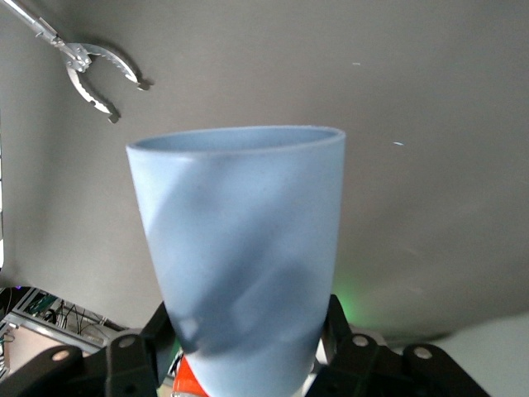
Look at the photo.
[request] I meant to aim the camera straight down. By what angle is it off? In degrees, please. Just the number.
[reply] 43
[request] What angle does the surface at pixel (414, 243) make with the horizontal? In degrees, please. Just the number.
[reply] 0
